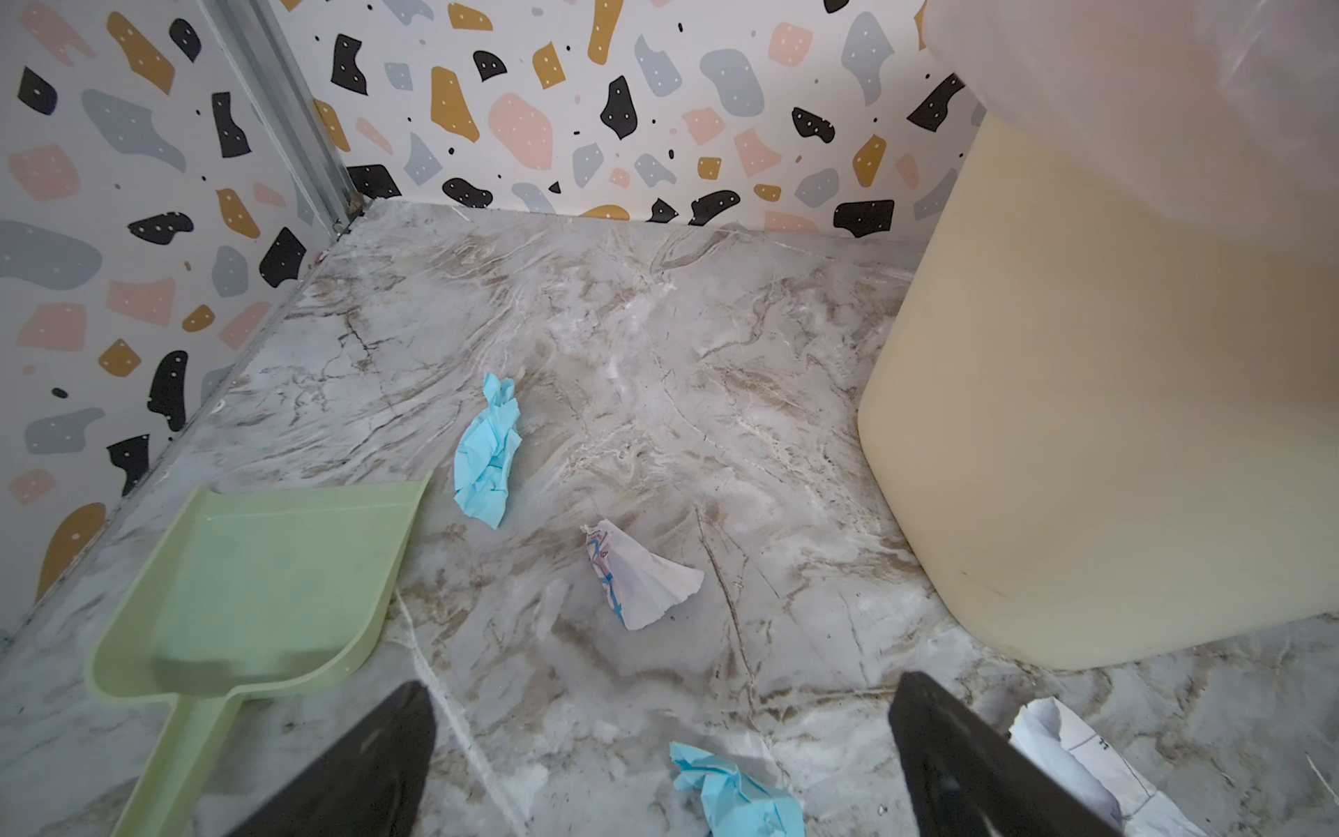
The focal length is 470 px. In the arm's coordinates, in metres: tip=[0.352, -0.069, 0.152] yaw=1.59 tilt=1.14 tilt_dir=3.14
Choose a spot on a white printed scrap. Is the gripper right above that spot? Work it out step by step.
White printed scrap: pixel (648, 582)
Spot straight below the gripper: (644, 784)
Offset right in the picture: about 0.001 m
Offset up in the picture: about 0.080 m
Picture right, in the arm's axes = (cos(yaw), sin(yaw)) = (cos(1.59), sin(1.59)) = (-0.019, 1.000)
Picture up, in the arm's axes = (-sin(yaw), cos(yaw)) = (-1.000, -0.019)
Move = offset right * picture right + offset up * picture up = 0.001 * (-0.019, 1.000) + 0.080 * (-1.000, -0.019) = (-0.080, -0.001) m
Goal = tip + move = (0.352, -0.069) + (-0.080, -0.001) = (0.272, -0.070) m
Length of the move = sqrt((-0.080)^2 + (-0.001)^2) = 0.080 m
Lined up (within 0.02 m)? 0.080 >= 0.02, so no
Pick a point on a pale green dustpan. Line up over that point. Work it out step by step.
Pale green dustpan: pixel (253, 608)
Spot straight below the gripper: (644, 784)
Offset right in the picture: about -0.204 m
Offset up in the picture: about 0.073 m
Picture right, in the arm's axes = (cos(yaw), sin(yaw)) = (cos(1.59), sin(1.59)) = (-0.019, 1.000)
Picture up, in the arm's axes = (-sin(yaw), cos(yaw)) = (-1.000, -0.019)
Move = offset right * picture right + offset up * picture up = -0.204 * (-0.019, 1.000) + 0.073 * (-1.000, -0.019) = (-0.069, -0.205) m
Goal = tip + move = (0.352, -0.069) + (-0.069, -0.205) = (0.283, -0.274) m
Length of the move = sqrt((-0.069)^2 + (-0.205)^2) = 0.216 m
Lined up before moving (within 0.02 m)? 0.216 >= 0.02, so no
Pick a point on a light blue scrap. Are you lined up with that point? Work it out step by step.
Light blue scrap: pixel (490, 440)
Spot straight below the gripper: (644, 784)
Offset right in the picture: about -0.096 m
Offset up in the picture: about 0.162 m
Picture right, in the arm's axes = (cos(yaw), sin(yaw)) = (cos(1.59), sin(1.59)) = (-0.019, 1.000)
Picture up, in the arm's axes = (-sin(yaw), cos(yaw)) = (-1.000, -0.019)
Move = offset right * picture right + offset up * picture up = -0.096 * (-0.019, 1.000) + 0.162 * (-1.000, -0.019) = (-0.160, -0.099) m
Goal = tip + move = (0.352, -0.069) + (-0.160, -0.099) = (0.192, -0.168) m
Length of the move = sqrt((-0.160)^2 + (-0.099)^2) = 0.188 m
Lined up (within 0.02 m)? 0.188 >= 0.02, so no
